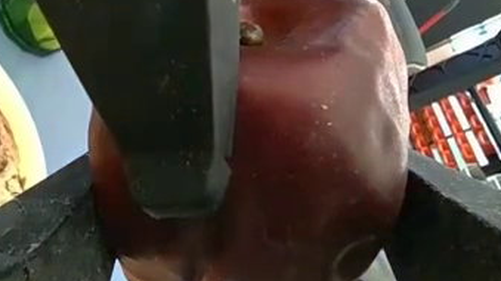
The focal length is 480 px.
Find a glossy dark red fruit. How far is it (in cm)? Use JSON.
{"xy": [299, 139], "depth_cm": 7.1}
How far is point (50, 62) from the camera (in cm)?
37.0
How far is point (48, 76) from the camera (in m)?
0.361
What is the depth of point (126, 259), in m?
0.086
